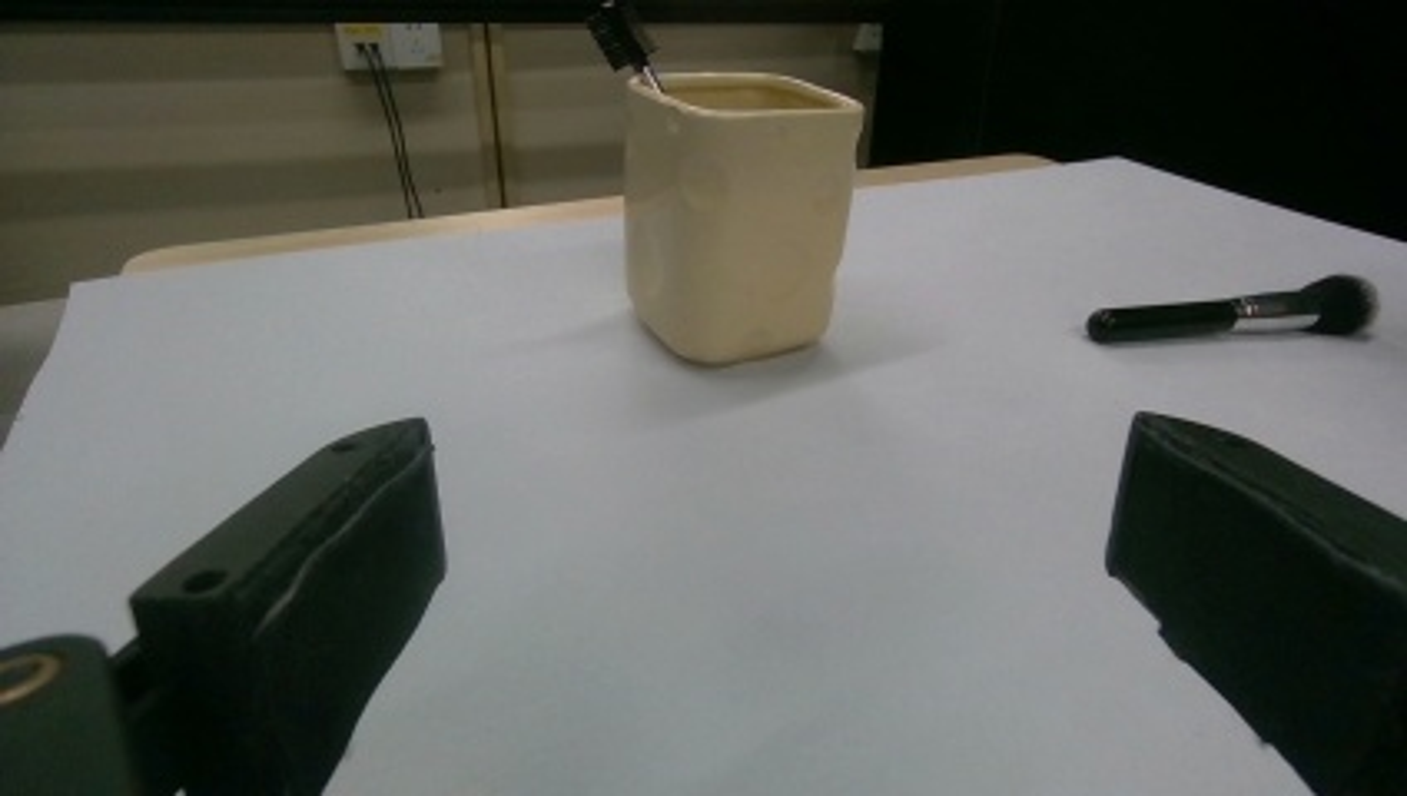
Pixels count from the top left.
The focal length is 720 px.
width check, the cream square cup vs 60 mm: is it wider
(yes/no) Yes
In the actual world, the cream square cup at pixel (741, 213) is how far from the dark-handled brush at pixel (618, 38)? 95 mm
Looking at this photo, is the black makeup brush at pixel (1232, 310) or the cream square cup farther from where the picture was taken? The black makeup brush
